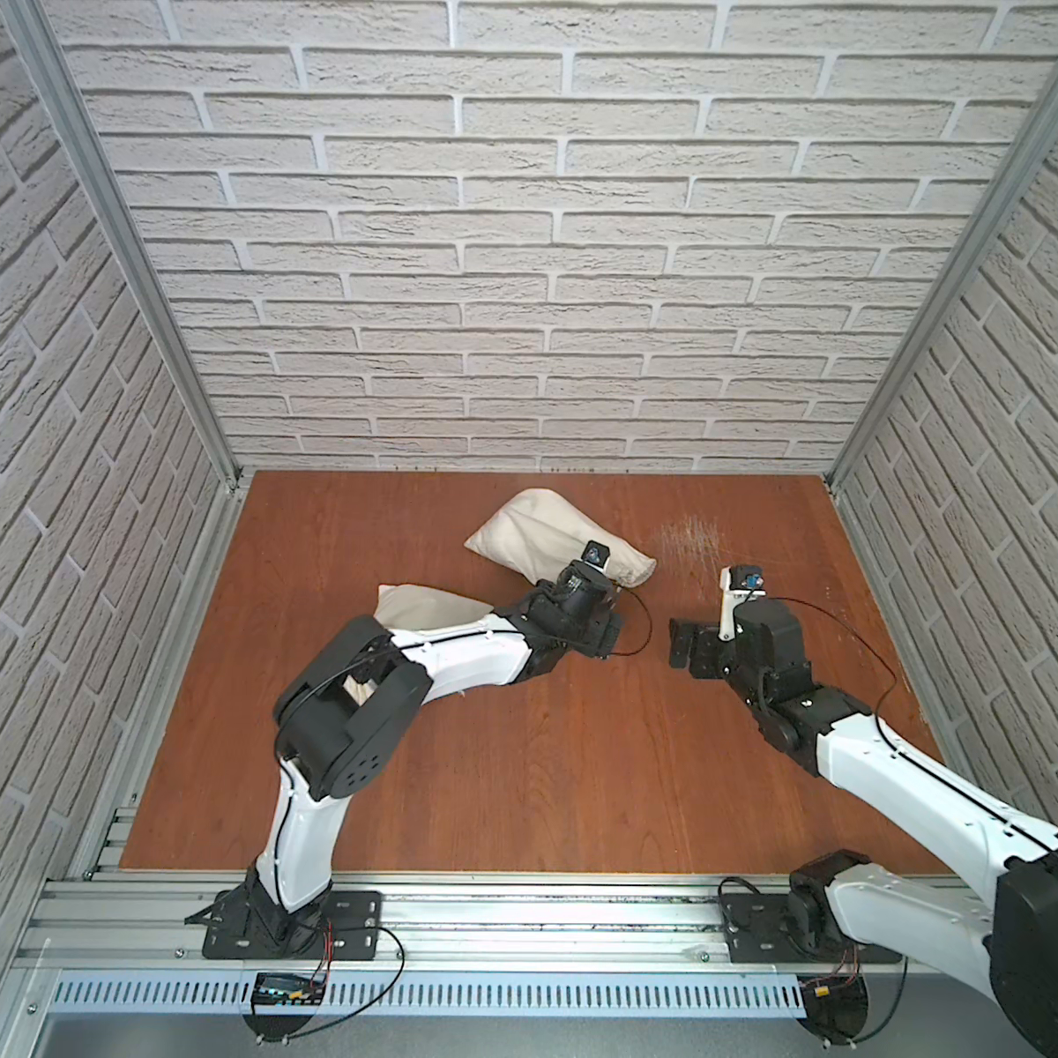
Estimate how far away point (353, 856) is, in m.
0.810
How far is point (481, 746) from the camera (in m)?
0.898
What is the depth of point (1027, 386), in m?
0.822
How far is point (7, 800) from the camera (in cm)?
71.4
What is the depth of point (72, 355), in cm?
80.8
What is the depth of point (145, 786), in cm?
86.1
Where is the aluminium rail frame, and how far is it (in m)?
(598, 956), 0.765 m
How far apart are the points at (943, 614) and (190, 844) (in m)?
1.118
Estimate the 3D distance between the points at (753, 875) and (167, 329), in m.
1.142
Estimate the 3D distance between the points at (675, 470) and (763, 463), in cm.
17.1
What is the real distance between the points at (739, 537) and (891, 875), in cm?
61.8
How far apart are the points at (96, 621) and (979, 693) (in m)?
1.227
